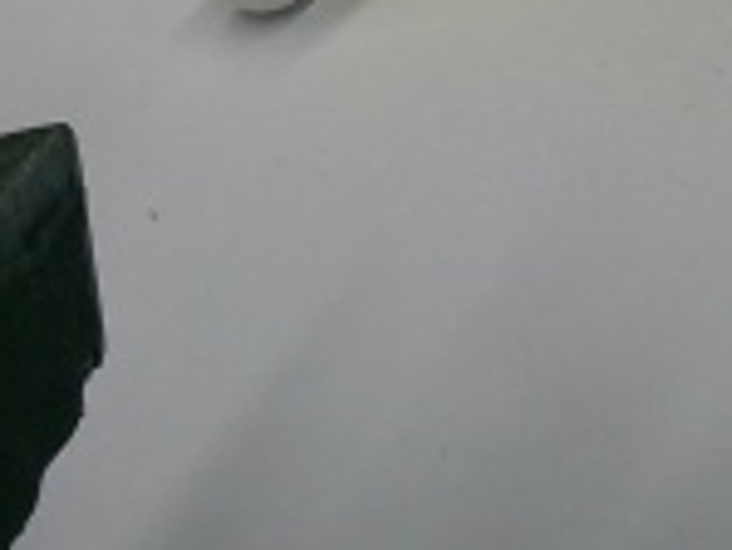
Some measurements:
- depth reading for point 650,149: 18.1 centimeters
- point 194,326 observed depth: 18.3 centimeters
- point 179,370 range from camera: 17.7 centimeters
